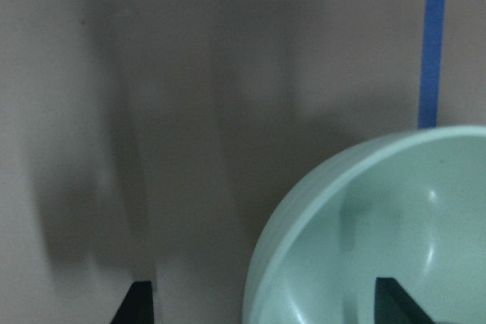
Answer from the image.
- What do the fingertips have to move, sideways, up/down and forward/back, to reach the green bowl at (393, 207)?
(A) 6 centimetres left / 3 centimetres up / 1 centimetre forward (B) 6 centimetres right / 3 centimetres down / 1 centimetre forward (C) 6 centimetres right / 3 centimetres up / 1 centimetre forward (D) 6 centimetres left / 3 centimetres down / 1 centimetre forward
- C
